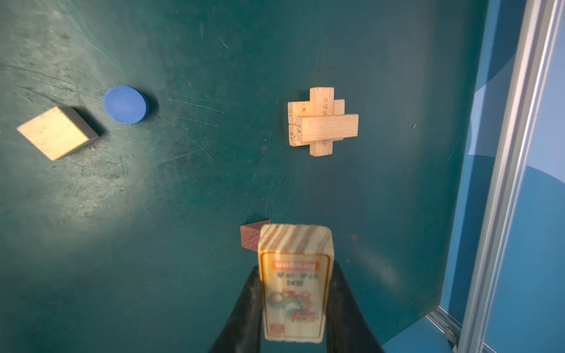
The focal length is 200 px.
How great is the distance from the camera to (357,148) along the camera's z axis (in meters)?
0.30

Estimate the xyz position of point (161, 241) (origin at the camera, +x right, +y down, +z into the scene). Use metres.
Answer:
(-0.135, 0.082, 0.218)

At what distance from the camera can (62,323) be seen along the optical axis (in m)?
0.20

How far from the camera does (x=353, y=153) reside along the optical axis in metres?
0.30

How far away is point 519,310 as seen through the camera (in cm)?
40.5

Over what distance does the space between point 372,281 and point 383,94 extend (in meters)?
0.32

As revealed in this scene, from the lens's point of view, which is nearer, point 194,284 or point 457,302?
point 194,284

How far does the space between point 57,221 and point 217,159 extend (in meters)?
0.15

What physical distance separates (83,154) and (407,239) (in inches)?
19.90

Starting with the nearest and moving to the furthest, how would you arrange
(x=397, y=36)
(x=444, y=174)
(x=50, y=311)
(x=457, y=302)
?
(x=50, y=311) → (x=397, y=36) → (x=444, y=174) → (x=457, y=302)

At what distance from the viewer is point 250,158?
237 millimetres

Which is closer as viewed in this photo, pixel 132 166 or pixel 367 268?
pixel 132 166

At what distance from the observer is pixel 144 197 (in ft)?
0.67

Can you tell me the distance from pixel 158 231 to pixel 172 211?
2.5 cm

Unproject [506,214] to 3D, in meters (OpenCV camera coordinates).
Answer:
(0.397, 0.088, 0.352)

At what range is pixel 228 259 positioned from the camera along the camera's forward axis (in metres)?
0.25

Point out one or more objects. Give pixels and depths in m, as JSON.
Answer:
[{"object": "tan cube", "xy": [56, 132], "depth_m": 0.155}, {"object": "light wooden bar", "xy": [295, 284], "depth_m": 0.077}]

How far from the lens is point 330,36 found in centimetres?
24.4
